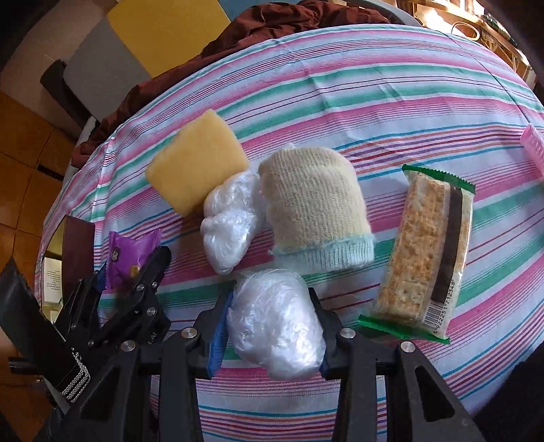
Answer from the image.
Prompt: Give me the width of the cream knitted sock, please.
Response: around 5.3cm

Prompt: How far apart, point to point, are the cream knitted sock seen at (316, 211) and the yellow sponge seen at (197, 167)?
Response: around 8.3cm

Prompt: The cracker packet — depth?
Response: around 8.8cm

